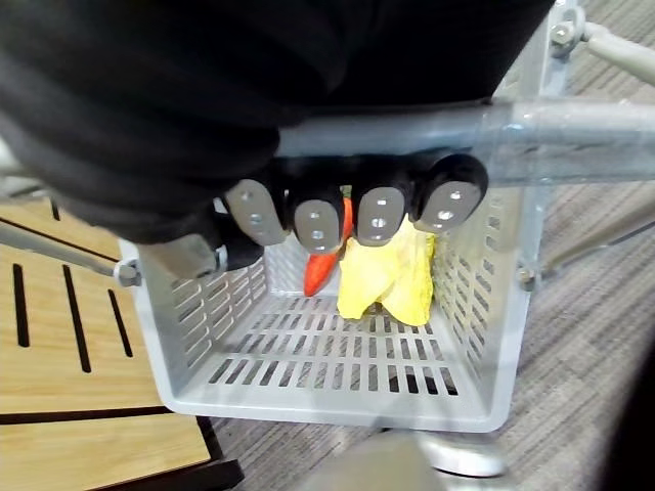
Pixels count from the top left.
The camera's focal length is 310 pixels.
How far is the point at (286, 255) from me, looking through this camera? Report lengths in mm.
I'd say 400 mm.

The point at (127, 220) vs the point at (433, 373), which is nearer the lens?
The point at (127, 220) is closer to the camera.

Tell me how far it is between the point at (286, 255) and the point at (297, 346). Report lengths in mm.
I get 125 mm.

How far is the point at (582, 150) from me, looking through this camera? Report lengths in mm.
82 mm or so.

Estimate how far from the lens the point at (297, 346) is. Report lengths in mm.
Somewhere near 321 mm.

